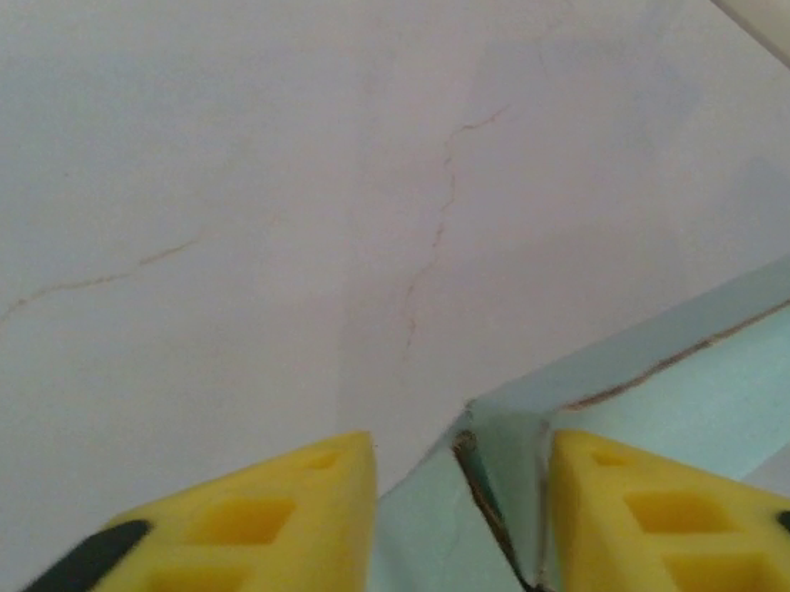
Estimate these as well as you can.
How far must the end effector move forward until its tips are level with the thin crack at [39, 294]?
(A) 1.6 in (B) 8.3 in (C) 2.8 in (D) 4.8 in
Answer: (D) 4.8 in
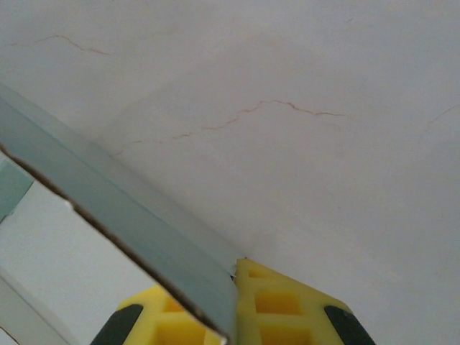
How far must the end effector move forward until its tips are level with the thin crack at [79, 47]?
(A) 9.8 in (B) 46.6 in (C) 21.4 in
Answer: (A) 9.8 in
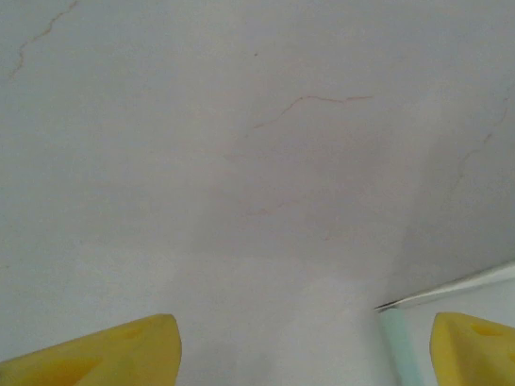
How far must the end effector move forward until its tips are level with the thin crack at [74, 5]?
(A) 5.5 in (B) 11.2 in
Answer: (B) 11.2 in
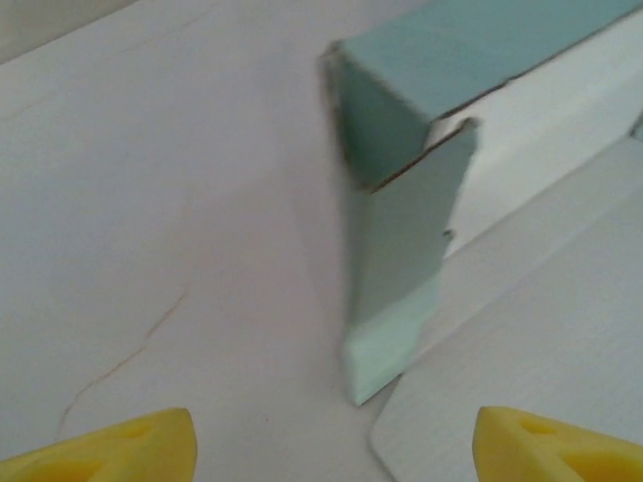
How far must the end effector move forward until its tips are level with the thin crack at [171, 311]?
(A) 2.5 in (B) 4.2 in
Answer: (B) 4.2 in
